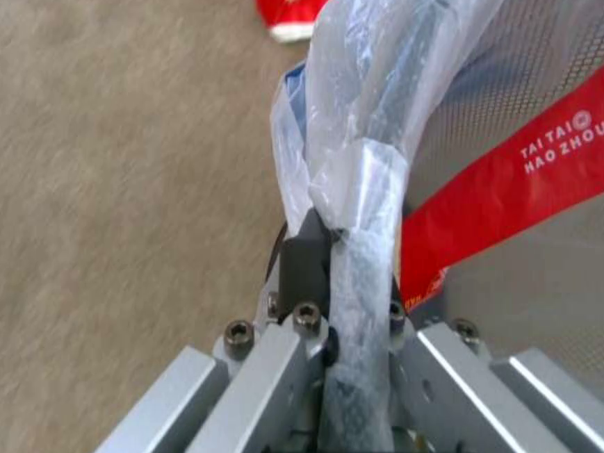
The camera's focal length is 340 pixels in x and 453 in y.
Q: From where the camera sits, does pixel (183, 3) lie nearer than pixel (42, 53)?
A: no
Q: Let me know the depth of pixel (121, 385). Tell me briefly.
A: About 0.361m from the camera.
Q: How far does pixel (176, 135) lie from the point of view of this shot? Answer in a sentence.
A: I'd say 0.449m.
